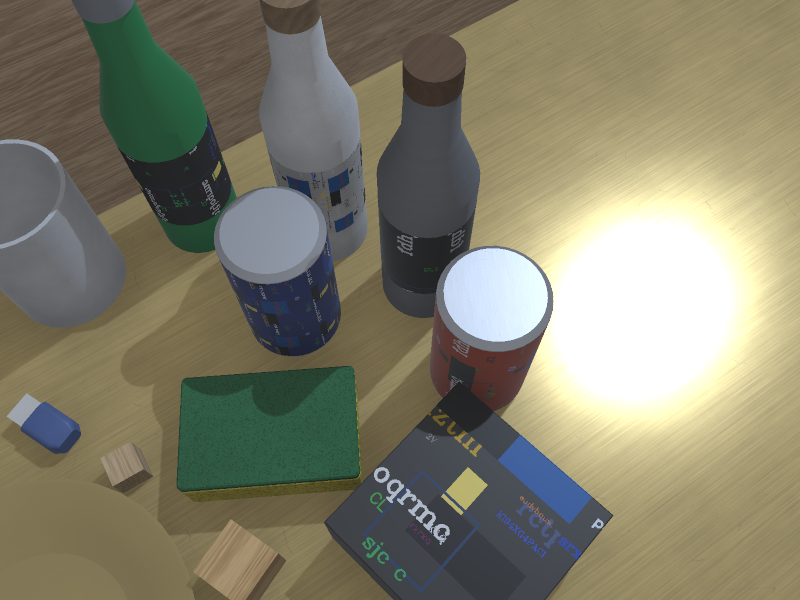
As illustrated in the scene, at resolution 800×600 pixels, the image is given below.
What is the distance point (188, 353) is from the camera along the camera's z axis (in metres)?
0.54

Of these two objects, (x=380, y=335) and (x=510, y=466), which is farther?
(x=380, y=335)

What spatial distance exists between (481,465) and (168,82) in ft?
0.94

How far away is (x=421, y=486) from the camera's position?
0.44 metres

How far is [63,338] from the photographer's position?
54.7 centimetres

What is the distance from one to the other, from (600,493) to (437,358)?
142 millimetres

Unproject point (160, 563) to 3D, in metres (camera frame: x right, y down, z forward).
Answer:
(-0.145, 0.160, 0.464)

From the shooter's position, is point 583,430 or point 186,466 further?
point 583,430

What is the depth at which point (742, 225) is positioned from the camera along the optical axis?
0.58 meters

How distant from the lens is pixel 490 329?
0.42 metres

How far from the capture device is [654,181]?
0.60 meters

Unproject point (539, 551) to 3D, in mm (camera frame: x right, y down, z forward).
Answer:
(78, 140, 425)

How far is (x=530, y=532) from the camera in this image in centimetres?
43.0

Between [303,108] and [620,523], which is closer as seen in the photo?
[303,108]

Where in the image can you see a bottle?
[426,177]

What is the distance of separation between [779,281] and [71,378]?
51.6 centimetres

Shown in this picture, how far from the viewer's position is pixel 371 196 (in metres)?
0.60

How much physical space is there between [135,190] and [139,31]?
71.7 cm
